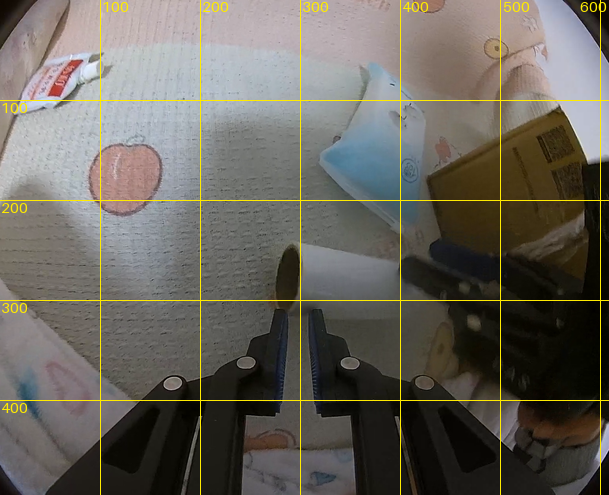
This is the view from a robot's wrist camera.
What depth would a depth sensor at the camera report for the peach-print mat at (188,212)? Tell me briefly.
Estimated at 14.4 cm.
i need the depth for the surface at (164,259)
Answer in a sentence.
I'd estimate 13.3 cm.
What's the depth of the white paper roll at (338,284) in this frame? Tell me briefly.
About 13.2 cm.
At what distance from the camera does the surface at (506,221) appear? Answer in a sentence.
It's roughly 16.6 cm from the lens.
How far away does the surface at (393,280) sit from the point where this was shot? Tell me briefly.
Close to 14.9 cm.
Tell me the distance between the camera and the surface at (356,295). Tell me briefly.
Around 13.7 cm.
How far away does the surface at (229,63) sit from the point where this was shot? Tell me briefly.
About 17.4 cm.
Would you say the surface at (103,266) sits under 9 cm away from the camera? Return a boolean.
false
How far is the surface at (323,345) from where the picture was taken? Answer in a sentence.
Its depth is about 8.8 cm.
